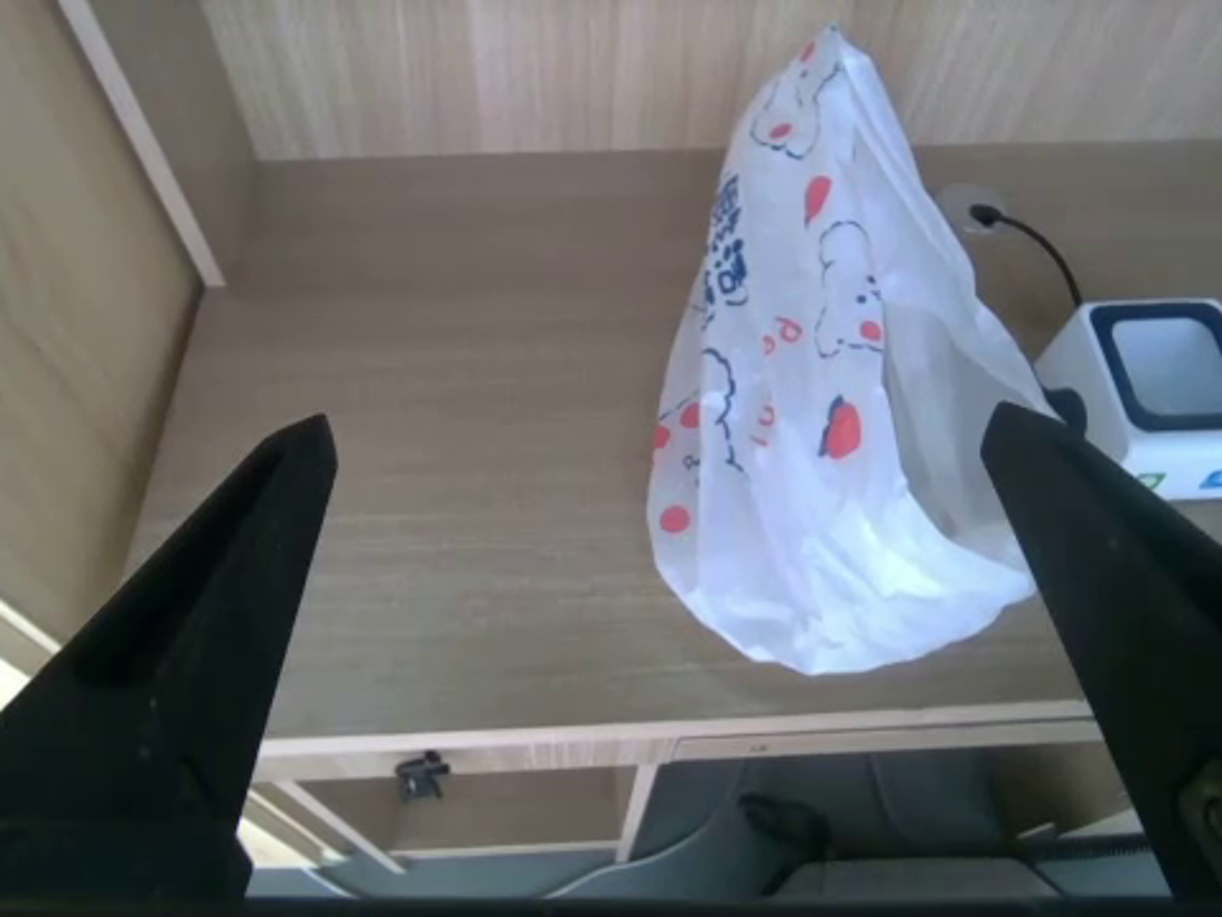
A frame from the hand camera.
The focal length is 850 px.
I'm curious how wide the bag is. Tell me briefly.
Probably around 0.214 metres.
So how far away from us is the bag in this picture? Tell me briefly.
0.388 metres.
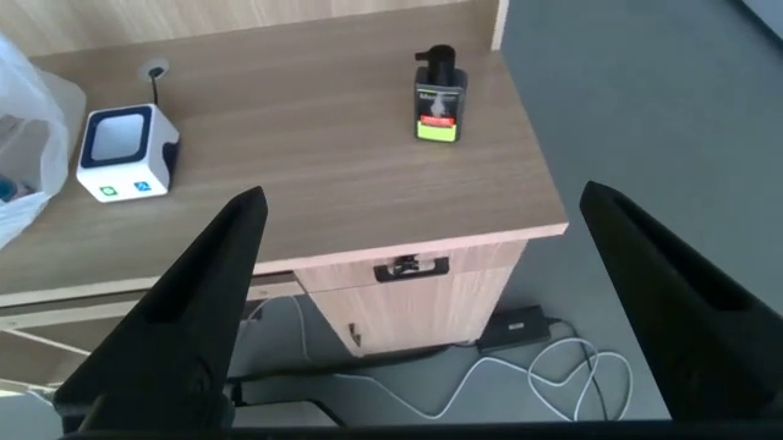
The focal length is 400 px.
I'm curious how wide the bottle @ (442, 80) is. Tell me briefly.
Probably around 0.061 metres.
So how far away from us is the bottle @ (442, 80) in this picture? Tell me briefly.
0.471 metres.
